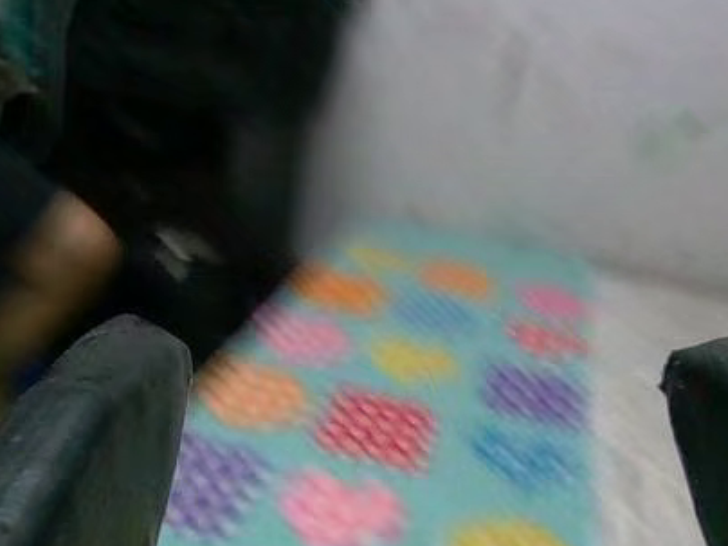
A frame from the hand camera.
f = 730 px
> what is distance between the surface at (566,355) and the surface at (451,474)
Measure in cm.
About 36.5 cm, straight-line.
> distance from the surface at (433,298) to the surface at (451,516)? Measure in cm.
~51.7 cm
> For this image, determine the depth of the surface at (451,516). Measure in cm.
About 68.7 cm from the camera.
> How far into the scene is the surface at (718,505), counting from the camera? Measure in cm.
I'd say 8.7 cm.
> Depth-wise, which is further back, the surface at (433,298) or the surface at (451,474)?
The surface at (433,298) is further away.
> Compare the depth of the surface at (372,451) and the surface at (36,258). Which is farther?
The surface at (36,258) is further.
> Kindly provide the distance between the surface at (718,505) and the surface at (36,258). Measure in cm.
approx 102.0 cm
